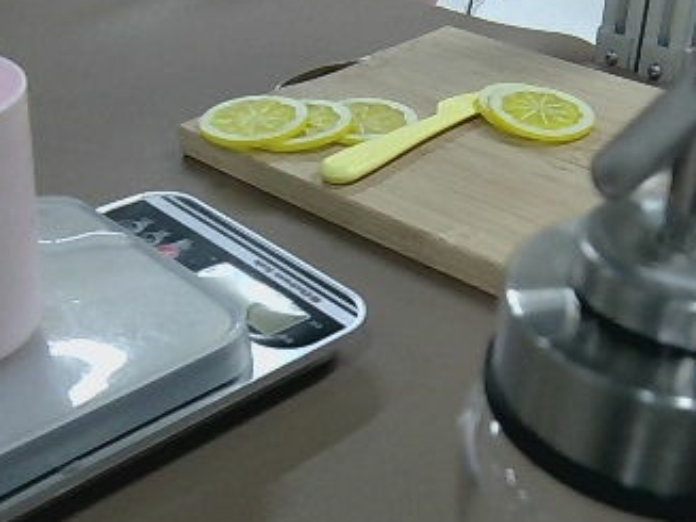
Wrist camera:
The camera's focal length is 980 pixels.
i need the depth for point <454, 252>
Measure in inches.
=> 17.1 inches.
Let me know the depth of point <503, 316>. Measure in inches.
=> 5.0 inches.
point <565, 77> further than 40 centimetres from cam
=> Yes.
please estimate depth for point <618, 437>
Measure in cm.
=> 11.1 centimetres.
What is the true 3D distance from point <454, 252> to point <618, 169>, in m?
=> 0.314 metres.
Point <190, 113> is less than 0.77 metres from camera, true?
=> Yes.
